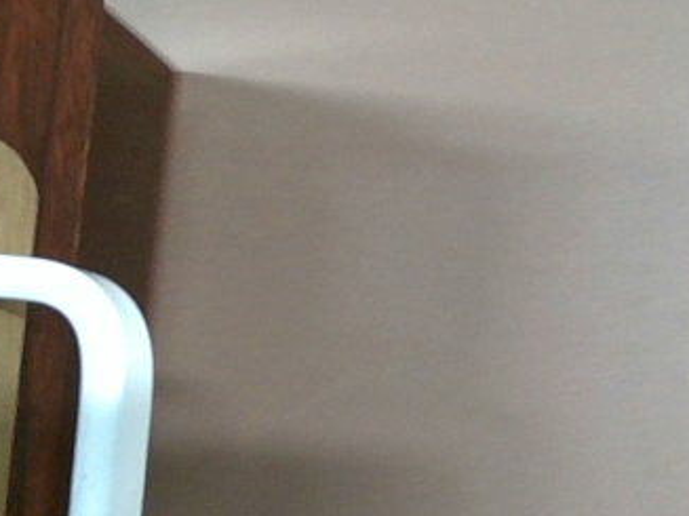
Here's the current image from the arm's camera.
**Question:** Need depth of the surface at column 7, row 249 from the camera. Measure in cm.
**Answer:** About 16.7cm.

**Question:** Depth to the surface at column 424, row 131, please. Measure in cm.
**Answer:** About 28.3cm.

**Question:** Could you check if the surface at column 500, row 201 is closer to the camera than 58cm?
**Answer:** Yes.

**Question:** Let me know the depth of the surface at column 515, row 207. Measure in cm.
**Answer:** About 27.1cm.

